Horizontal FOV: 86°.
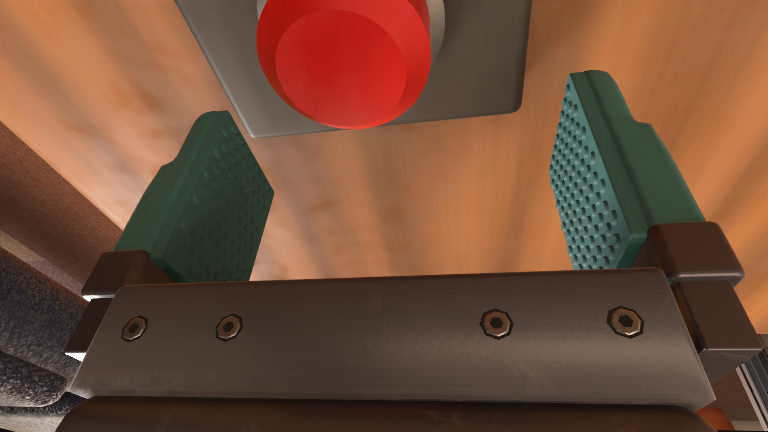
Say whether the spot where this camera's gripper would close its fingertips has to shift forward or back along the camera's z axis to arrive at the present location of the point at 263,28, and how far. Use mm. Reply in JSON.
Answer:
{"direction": "back", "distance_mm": 31}

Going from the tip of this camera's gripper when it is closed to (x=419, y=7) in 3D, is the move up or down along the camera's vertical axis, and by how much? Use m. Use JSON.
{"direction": "up", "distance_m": 0.026}

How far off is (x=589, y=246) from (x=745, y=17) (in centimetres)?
9.8

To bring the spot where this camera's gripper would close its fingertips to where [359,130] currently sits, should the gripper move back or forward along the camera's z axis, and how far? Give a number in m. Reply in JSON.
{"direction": "forward", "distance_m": 0.042}

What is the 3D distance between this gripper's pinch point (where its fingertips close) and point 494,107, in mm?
36

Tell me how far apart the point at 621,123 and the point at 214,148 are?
0.102 meters

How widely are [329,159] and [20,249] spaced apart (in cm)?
234.2

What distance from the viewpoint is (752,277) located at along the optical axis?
24.1cm

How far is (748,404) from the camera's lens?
308.0 cm

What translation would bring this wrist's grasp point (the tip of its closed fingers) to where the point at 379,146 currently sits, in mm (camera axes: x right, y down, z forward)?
(-6, -7, 49)

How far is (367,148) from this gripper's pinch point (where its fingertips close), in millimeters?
52

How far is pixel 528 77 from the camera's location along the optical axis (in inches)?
5.82

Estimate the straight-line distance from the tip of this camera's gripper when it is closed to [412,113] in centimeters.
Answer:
1.8

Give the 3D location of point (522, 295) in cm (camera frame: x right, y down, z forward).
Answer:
(2.1, 1.2, 6.4)

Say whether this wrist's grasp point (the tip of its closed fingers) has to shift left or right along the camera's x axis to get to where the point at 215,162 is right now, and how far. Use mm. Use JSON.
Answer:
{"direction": "left", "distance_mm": 50}

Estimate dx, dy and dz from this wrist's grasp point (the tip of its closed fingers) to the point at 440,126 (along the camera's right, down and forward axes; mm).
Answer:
(19, -13, 38)

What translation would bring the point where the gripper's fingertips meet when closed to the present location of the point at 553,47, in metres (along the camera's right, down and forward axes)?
(0.053, -0.033, 0.009)

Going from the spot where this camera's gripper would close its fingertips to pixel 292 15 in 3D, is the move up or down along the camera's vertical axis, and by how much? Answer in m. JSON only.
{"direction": "up", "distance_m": 0.021}

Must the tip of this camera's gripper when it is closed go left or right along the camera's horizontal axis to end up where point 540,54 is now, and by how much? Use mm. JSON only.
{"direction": "right", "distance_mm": 49}

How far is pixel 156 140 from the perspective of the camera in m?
0.183
